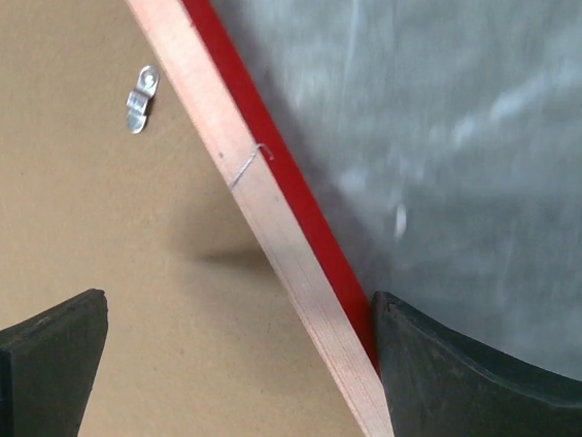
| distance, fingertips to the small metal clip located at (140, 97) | 7.9 cm |
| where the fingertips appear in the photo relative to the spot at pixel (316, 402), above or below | above |
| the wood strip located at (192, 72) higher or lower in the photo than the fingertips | higher |
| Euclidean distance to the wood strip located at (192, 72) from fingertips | 7.4 cm |
